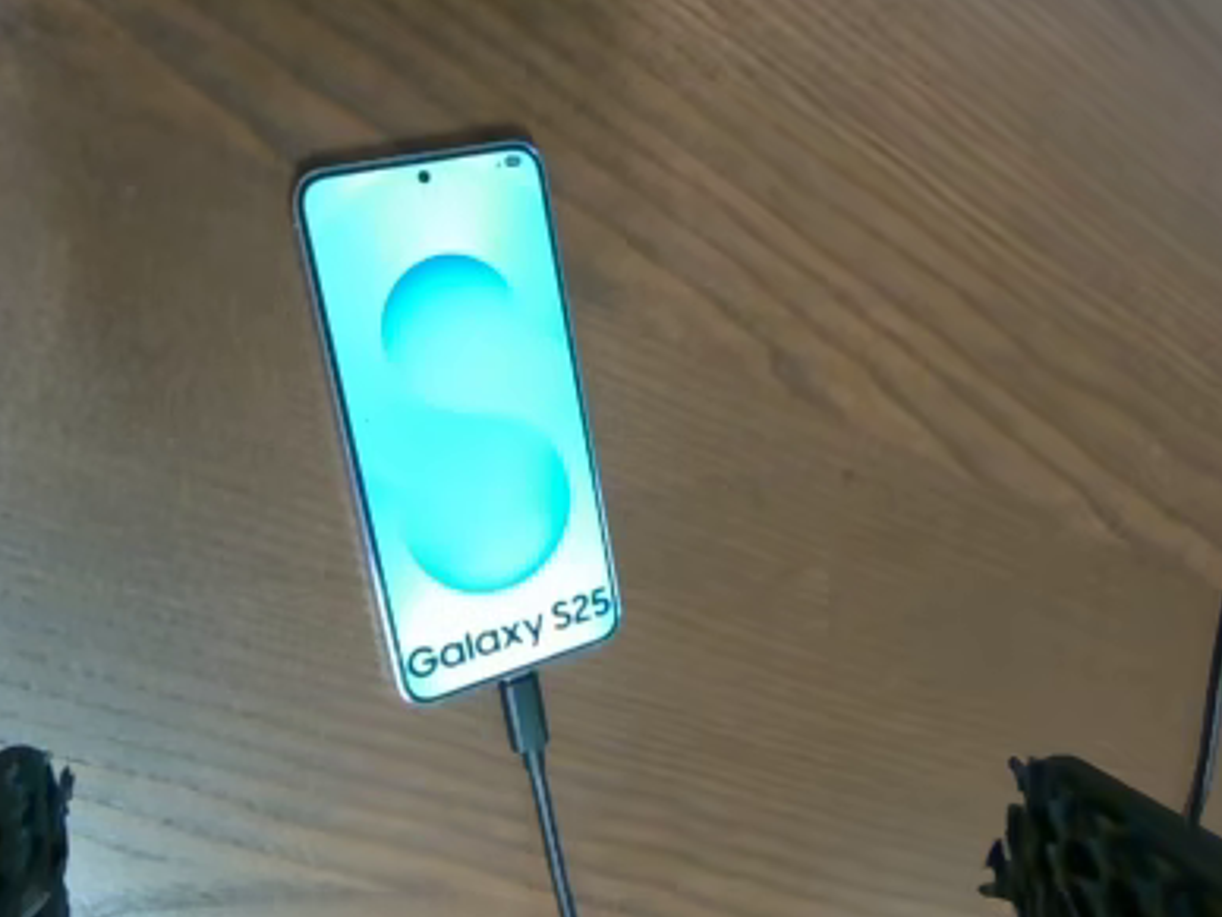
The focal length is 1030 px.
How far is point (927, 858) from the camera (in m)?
0.40
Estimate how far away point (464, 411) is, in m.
0.28
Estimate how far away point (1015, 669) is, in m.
0.41
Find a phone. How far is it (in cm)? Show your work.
Location: (433, 256)
Endpoints: (413, 155), (507, 673)
Apparent span = √((507 - 413)² + (673 - 155)²) = 526 px
Real span ≈ 14.6 cm
Distance = focal length × real span / apparent span = 1030 × 14.6 / 526 = 28.6 cm
